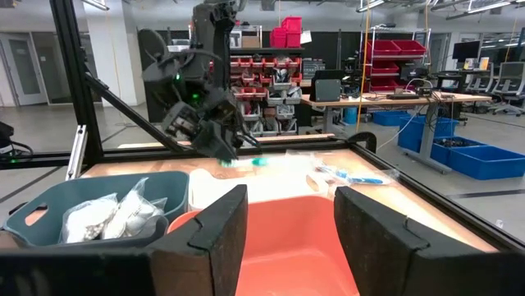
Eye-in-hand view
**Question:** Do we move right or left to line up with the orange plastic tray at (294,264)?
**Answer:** right

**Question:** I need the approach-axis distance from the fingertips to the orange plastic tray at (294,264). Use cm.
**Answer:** 18.9 centimeters

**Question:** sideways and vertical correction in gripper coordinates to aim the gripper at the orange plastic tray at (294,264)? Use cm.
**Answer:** 3.1 centimeters right / 21.9 centimeters down

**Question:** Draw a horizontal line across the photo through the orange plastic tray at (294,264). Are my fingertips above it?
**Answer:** yes

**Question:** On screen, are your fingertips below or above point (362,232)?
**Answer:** above

